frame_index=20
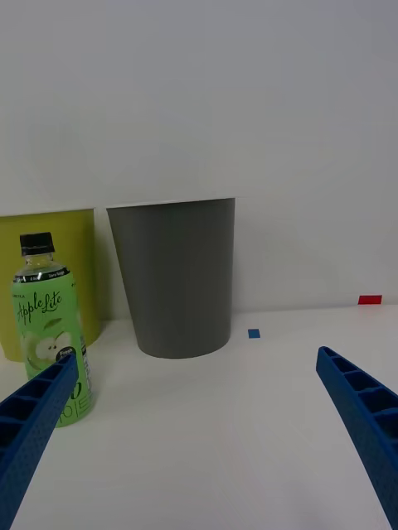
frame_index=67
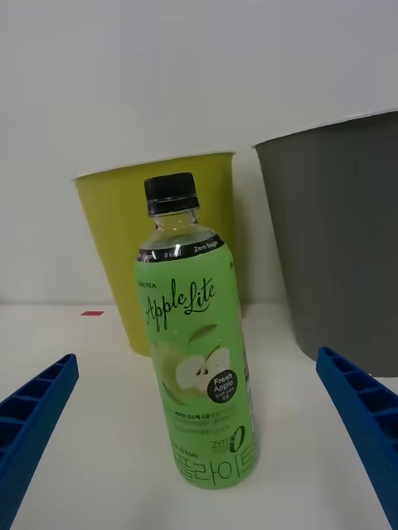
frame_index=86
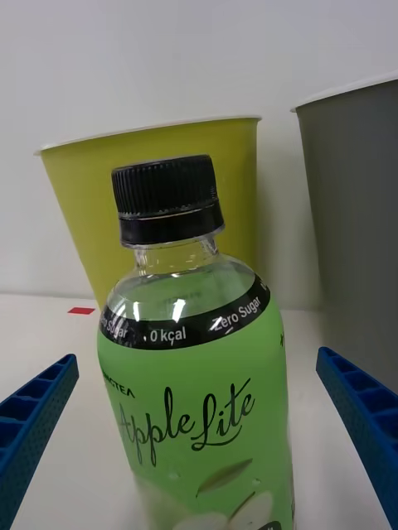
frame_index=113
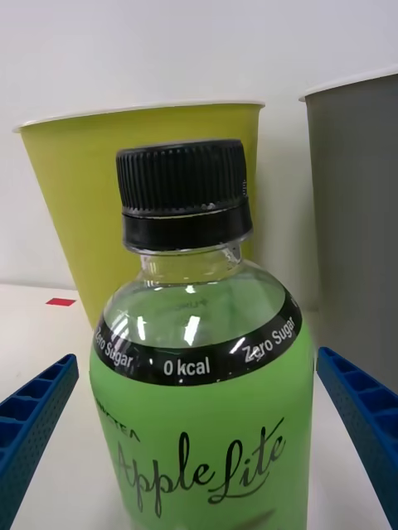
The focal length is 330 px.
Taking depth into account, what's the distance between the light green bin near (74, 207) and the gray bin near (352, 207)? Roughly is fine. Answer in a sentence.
The distance is about 18 cm.
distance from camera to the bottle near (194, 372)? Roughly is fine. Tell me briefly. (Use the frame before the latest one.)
Looks like 8 cm.
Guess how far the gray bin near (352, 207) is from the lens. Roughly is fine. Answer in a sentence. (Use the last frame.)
The camera is 19 cm from the gray bin near (352, 207).
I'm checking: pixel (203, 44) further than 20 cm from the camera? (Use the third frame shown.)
Yep.
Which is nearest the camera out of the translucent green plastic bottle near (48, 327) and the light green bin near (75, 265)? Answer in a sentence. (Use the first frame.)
The translucent green plastic bottle is the nearer one.
